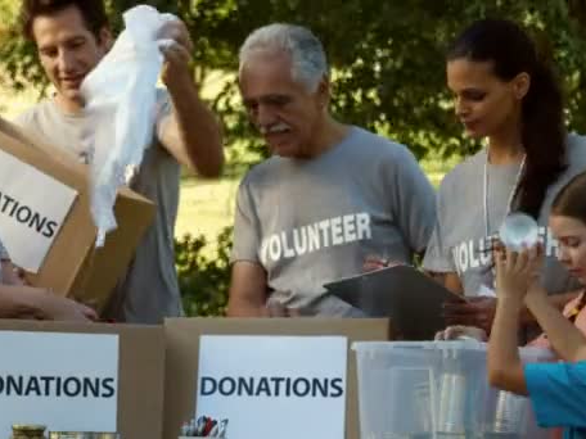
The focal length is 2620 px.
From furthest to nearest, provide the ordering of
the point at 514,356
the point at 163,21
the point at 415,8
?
the point at 415,8 → the point at 163,21 → the point at 514,356

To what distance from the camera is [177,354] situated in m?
6.32

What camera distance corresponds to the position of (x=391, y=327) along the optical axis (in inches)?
246

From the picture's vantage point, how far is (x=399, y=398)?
598 centimetres

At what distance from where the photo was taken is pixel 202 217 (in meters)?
12.8

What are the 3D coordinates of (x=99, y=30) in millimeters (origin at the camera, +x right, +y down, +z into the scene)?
(-553, -542, 7487)

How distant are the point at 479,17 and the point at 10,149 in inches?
129

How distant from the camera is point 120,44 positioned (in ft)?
22.4

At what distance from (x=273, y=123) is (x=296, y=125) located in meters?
0.07

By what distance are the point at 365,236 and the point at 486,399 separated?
1039 mm

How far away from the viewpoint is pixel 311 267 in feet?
22.9

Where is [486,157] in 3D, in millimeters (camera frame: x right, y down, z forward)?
(499, -161, 6763)

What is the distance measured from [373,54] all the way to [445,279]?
378 cm

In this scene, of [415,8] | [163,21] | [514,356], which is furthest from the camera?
[415,8]

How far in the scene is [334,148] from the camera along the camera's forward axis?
7099 mm

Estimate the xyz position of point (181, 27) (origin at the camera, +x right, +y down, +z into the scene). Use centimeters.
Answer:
(-30, -51, 698)

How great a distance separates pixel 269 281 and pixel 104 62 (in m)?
0.76

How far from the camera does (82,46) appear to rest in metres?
7.40

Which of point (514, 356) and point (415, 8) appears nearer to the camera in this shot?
point (514, 356)

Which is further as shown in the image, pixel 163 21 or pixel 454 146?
pixel 454 146

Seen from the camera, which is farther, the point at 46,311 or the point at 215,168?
the point at 215,168

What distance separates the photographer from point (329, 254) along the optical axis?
274 inches

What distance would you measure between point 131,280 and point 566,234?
1706 millimetres
